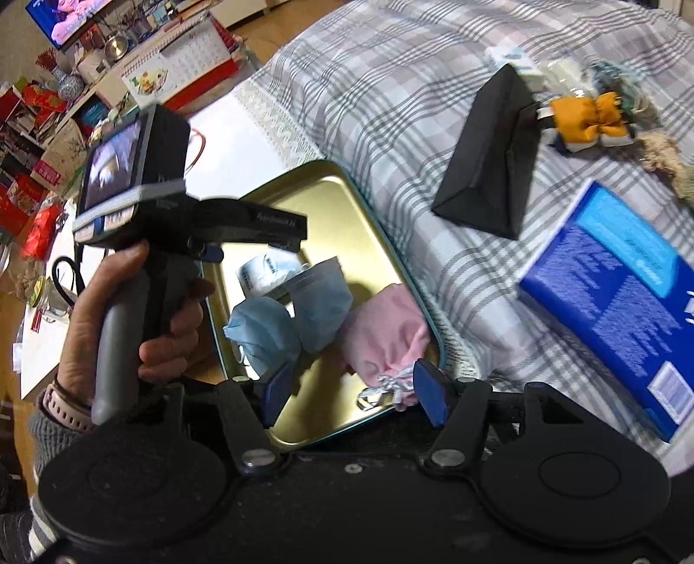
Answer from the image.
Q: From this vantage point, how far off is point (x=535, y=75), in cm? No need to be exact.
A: Approximately 26 centimeters
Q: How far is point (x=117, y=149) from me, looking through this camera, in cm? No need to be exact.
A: Approximately 13 centimeters
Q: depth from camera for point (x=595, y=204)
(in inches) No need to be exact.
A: Approximately 6 inches
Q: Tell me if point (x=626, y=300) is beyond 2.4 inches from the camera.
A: Yes
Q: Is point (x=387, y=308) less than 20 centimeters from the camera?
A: No
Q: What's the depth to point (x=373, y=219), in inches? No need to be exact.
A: Approximately 13 inches
